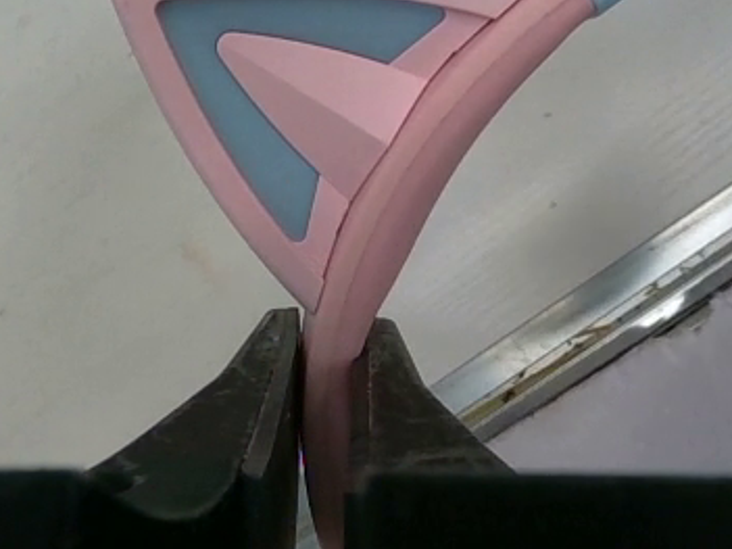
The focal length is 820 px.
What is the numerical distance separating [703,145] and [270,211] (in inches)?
11.23

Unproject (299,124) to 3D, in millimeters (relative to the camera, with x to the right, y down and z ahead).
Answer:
(-9, -20, 109)

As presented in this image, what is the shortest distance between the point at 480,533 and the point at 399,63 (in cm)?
8.4

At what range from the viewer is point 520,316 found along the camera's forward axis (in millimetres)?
359

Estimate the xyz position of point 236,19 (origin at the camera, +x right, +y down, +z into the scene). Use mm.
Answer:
(-17, -33, 104)

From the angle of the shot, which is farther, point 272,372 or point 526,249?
point 526,249

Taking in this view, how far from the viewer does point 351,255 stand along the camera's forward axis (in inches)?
4.54

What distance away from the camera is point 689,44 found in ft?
1.112

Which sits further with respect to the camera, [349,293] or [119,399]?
[119,399]

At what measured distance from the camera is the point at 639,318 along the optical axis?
36.1 cm

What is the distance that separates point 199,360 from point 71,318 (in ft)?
0.190

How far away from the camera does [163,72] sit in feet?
0.345

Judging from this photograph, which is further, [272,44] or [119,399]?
[119,399]

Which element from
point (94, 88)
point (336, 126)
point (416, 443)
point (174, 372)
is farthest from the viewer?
point (174, 372)

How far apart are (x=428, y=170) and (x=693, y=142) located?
27.2 centimetres

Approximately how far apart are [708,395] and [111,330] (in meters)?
0.265

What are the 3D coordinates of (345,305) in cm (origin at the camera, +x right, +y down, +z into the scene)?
(-0.3, 0.4, 11.8)

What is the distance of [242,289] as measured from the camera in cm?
35.5

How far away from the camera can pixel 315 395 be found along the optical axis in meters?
0.119

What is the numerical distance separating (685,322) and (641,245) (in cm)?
4.0

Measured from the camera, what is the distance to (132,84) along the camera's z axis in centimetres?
33.9

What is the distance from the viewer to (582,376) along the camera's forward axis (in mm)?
364

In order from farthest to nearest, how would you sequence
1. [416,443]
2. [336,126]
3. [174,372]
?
1. [174,372]
2. [336,126]
3. [416,443]
